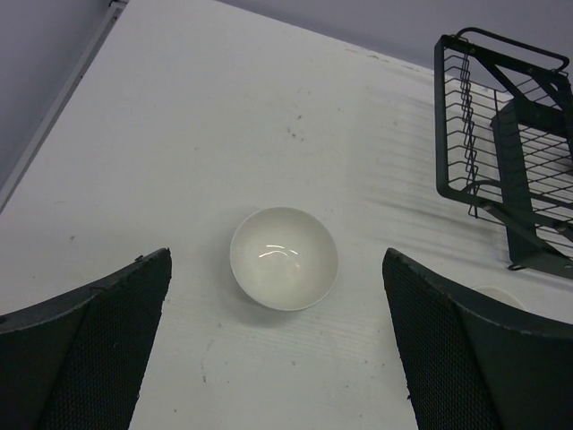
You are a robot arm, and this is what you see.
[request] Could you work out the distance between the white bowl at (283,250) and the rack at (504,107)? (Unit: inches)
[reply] My estimate is 17.7 inches.
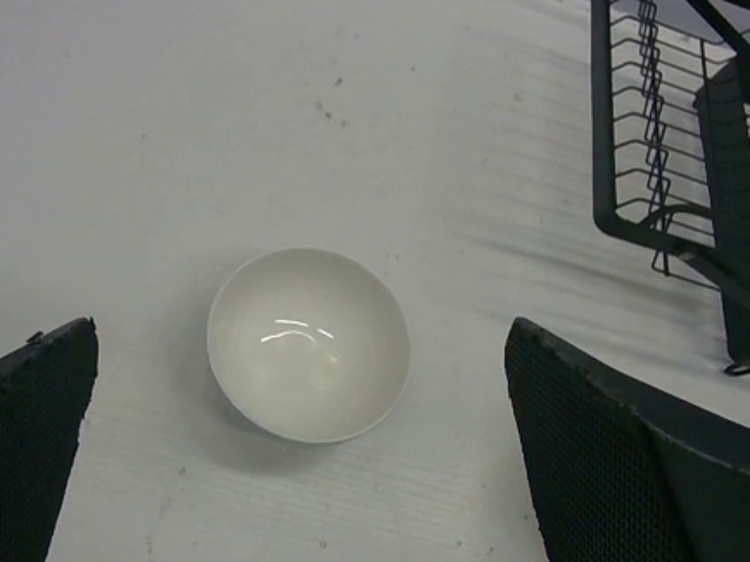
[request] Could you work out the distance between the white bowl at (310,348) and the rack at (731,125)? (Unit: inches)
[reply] My estimate is 16.0 inches.
